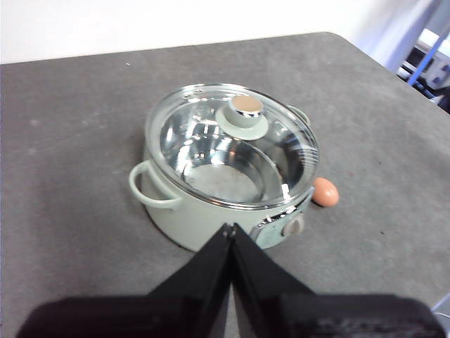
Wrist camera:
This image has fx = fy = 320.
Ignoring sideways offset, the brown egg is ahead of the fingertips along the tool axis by 37.5 cm.
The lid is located 41.4 cm from the end effector's fingertips.
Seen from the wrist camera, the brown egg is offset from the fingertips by 16.2 cm to the right.
